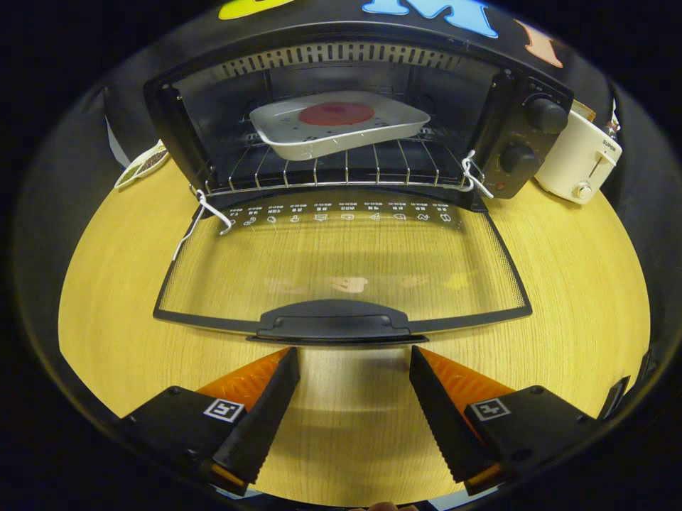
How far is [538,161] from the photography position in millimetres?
131

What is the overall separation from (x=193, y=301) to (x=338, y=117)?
25.6 centimetres

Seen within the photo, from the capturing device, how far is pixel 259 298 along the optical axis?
17.1 cm

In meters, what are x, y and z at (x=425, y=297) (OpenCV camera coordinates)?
(0.063, 0.036, 0.161)

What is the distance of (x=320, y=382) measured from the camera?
0.141 meters

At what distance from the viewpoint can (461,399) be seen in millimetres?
71

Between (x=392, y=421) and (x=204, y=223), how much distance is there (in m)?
0.281

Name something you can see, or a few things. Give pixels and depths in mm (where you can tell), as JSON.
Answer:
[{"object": "toaster oven", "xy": [352, 121], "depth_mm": 201}, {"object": "counter", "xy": [558, 284]}, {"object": "door handle", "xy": [332, 323]}]

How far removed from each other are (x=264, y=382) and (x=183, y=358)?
11.4 cm

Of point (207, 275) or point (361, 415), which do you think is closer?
point (361, 415)

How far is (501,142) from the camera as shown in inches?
5.25

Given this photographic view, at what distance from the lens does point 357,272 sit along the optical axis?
17.8 cm

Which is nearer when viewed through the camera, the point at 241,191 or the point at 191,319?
the point at 191,319

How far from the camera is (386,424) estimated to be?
0.114 meters

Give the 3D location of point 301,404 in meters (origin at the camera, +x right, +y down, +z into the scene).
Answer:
(-0.031, 0.123, 0.129)

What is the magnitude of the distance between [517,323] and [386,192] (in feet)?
0.643

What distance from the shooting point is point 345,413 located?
0.404 feet
